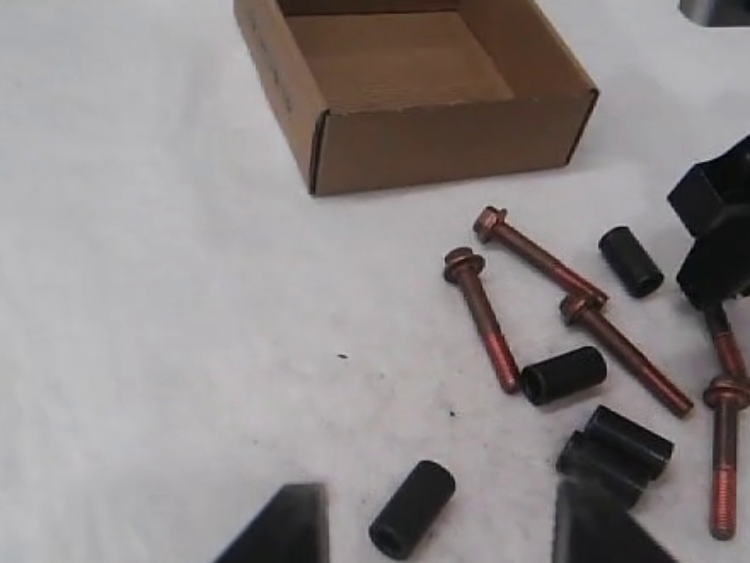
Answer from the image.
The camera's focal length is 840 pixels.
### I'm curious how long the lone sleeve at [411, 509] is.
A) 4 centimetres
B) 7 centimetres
A)

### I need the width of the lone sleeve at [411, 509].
2 centimetres.

